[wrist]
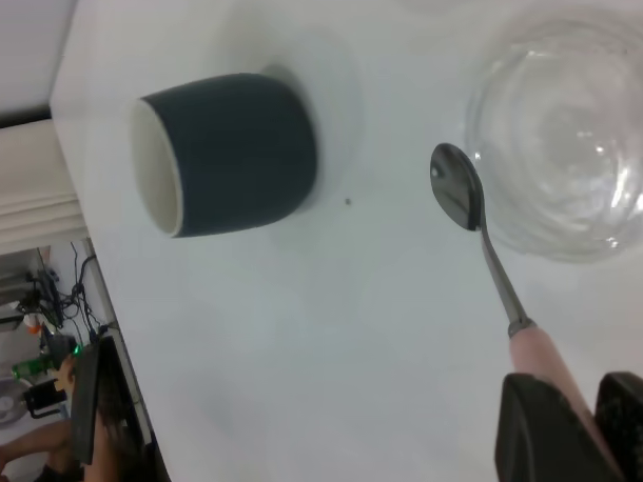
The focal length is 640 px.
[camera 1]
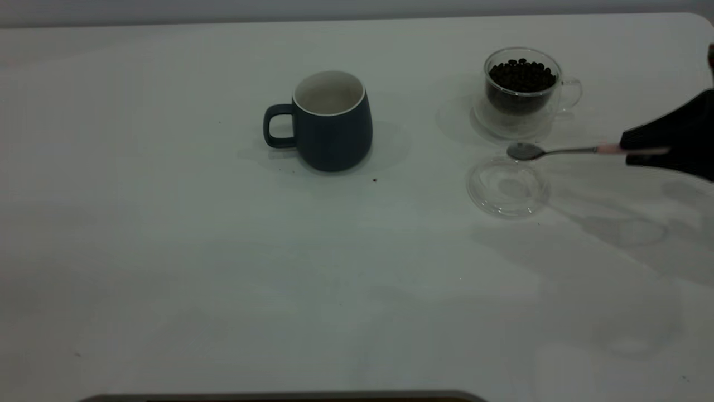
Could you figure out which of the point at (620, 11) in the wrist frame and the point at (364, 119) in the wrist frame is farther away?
the point at (364, 119) in the wrist frame
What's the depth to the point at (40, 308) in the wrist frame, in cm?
about 204.9 cm
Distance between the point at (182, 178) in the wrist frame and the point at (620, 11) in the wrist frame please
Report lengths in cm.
about 21.1 cm
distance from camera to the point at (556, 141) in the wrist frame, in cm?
about 24.8 cm
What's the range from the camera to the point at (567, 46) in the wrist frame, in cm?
about 23.5 cm
